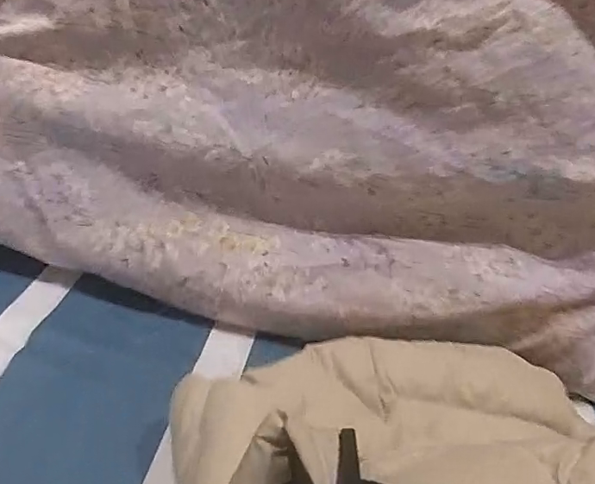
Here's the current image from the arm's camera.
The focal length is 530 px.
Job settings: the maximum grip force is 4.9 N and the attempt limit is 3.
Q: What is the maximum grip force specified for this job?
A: The maximum grip force is 4.9 N.
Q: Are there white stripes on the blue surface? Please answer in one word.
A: Yes
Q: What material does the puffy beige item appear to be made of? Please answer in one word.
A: Fabric
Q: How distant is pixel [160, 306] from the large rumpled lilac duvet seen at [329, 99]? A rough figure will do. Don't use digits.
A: Seventeen centimetres.
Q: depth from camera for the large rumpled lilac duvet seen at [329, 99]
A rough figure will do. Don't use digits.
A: Thirty-one centimetres.
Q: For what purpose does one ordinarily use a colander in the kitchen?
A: A colander is ordinarily used to drain water from food such as pasta.
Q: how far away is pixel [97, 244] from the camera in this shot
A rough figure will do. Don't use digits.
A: Thirty-two centimetres.
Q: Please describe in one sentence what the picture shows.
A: The picture shows a rumpled, pale lilac patterned cover and a puffy beige item lying on a blue surface with white stripes.
